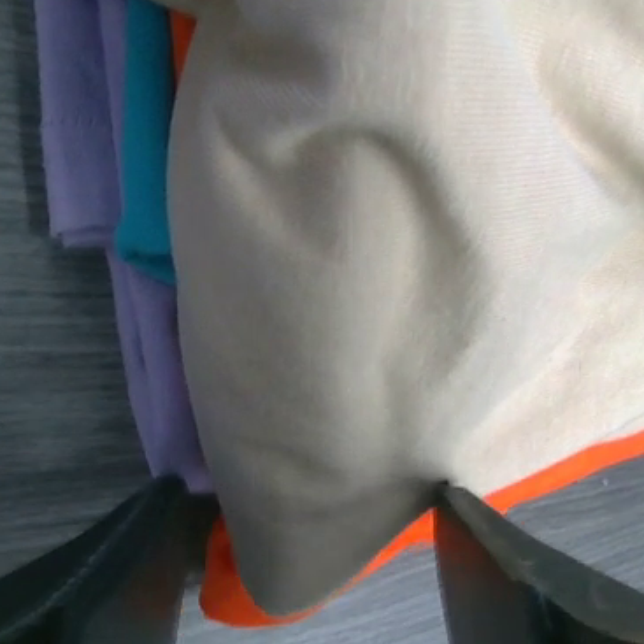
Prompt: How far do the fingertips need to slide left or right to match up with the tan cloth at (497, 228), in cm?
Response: 3 to the right

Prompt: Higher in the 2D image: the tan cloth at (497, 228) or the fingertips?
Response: the tan cloth at (497, 228)

